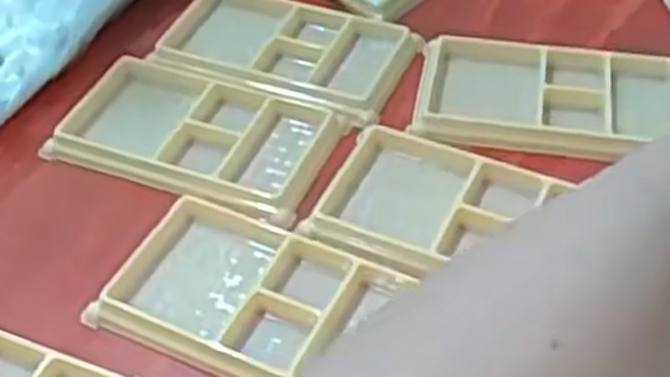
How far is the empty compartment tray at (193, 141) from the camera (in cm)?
50.8
